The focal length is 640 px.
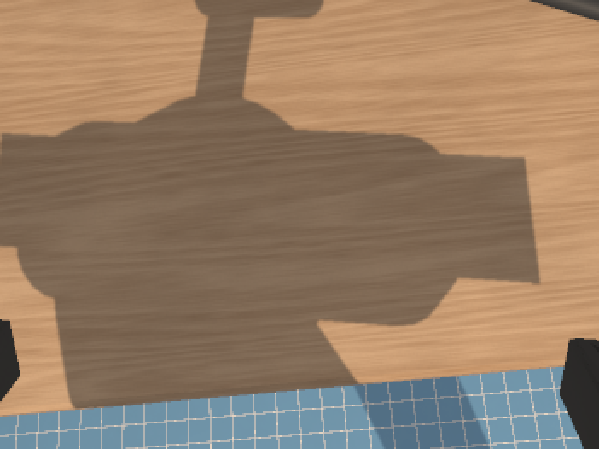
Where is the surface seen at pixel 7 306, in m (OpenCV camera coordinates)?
(-0.097, 0.027, 0.219)

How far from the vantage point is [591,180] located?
0.659 ft

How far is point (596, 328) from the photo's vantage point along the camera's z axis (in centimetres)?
19.0

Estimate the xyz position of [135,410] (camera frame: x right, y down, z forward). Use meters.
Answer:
(-0.209, 0.237, 0.840)

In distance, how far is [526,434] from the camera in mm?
765

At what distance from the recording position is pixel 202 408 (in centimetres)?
82.8

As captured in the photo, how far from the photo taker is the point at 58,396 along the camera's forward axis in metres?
0.209

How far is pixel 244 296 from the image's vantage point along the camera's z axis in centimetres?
20.8

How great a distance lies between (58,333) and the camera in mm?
214

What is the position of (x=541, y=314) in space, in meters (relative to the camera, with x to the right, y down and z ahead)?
(0.074, 0.027, 0.193)

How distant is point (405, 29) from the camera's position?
22.4 cm

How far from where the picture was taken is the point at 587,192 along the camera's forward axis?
0.200 metres
